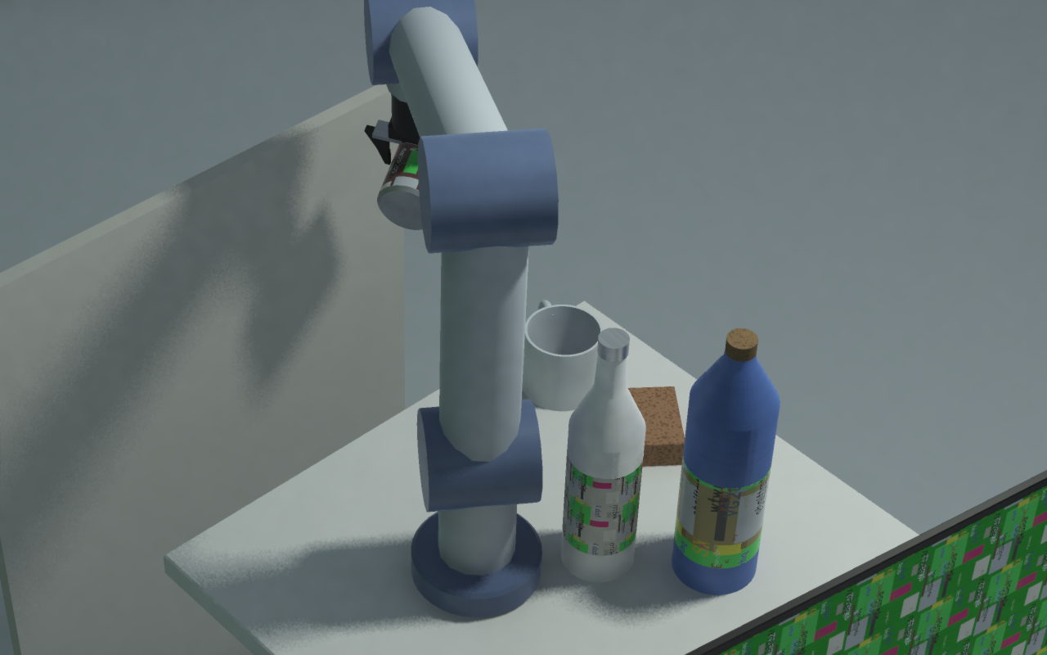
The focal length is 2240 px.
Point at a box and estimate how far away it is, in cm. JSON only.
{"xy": [660, 425], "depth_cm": 242.4}
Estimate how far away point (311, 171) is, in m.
2.691
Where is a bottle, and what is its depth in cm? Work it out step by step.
Pixel: (725, 470)
Edge pixels: (683, 456), (771, 466)
Apparent size = sqrt((771 - 683)^2 + (466 - 456)^2) = 89 px
Actual size: about 8.6 cm
Depth = focal length * actual size / apparent size = 2240 * 8.6 / 89 = 216.4 cm
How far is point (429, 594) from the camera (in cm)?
225.4
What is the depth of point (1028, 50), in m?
4.504
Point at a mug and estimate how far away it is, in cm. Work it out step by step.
Pixel: (559, 355)
Edge pixels: (550, 409), (567, 305)
Apparent size = sqrt((567 - 550)^2 + (409 - 305)^2) = 105 px
Actual size: about 11.9 cm
Depth = focal length * actual size / apparent size = 2240 * 11.9 / 105 = 253.9 cm
